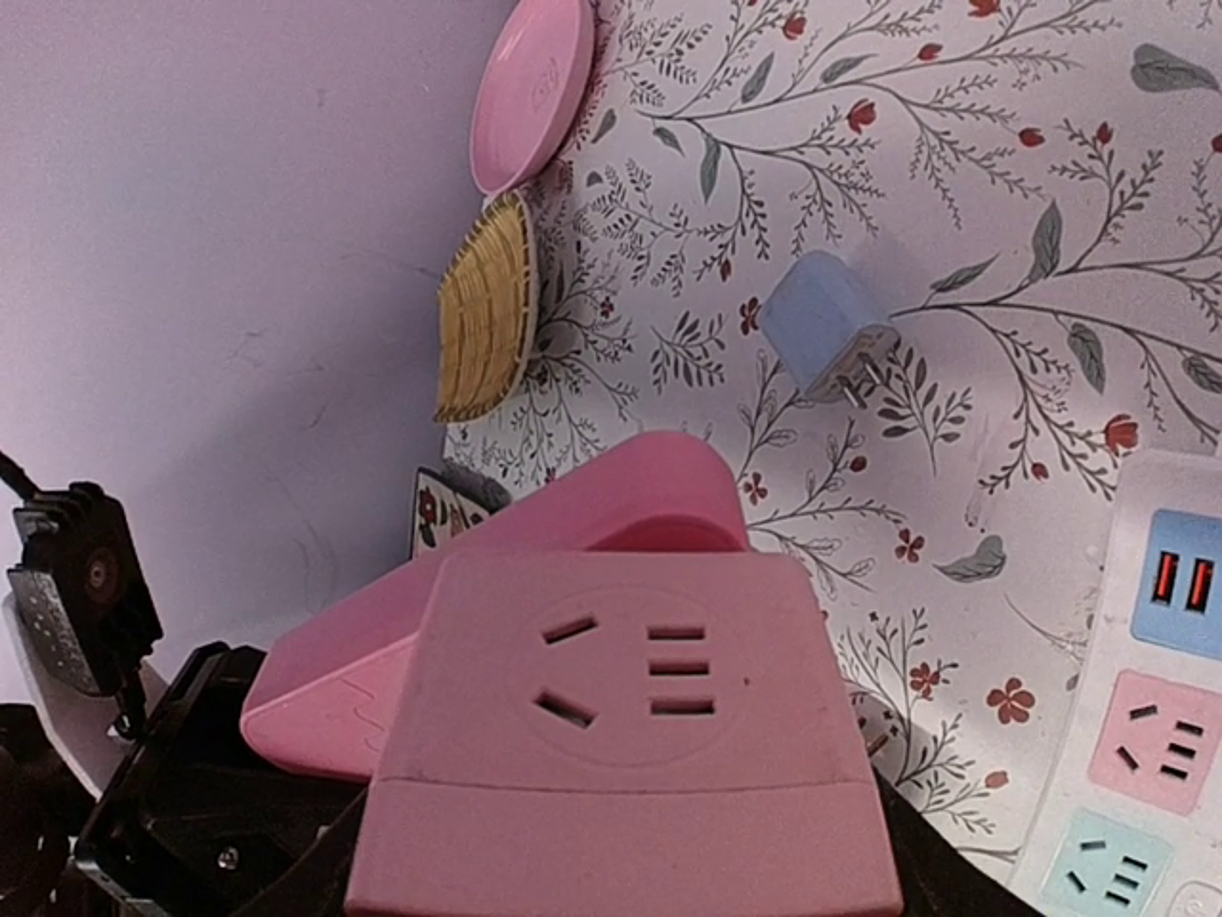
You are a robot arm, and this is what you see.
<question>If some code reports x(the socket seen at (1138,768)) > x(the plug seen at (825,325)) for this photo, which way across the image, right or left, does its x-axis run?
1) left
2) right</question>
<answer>2) right</answer>
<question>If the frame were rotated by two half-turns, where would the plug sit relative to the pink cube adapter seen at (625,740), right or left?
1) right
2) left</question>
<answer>1) right</answer>
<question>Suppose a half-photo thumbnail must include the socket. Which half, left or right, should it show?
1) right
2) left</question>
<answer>1) right</answer>
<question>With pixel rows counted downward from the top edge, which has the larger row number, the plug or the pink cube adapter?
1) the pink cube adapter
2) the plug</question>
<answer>1) the pink cube adapter</answer>
